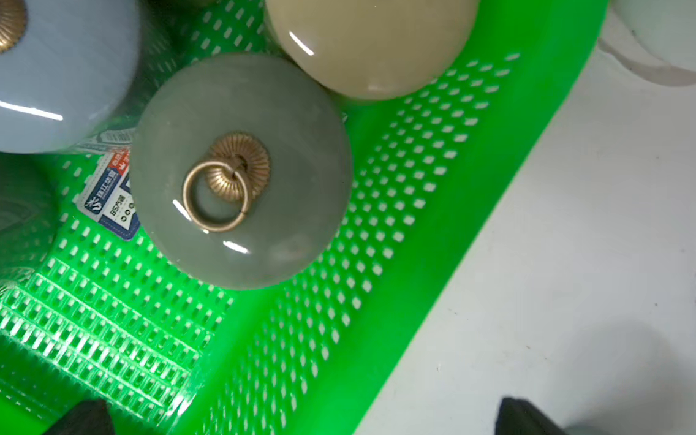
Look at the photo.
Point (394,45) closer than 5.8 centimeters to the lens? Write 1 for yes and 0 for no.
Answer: 0
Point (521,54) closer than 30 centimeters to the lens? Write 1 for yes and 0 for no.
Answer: 1
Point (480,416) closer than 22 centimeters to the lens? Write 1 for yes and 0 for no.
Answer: 0
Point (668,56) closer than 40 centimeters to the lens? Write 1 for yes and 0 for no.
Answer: 1
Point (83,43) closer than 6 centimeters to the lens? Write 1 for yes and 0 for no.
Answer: 0
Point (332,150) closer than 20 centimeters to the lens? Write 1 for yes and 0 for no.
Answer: 1
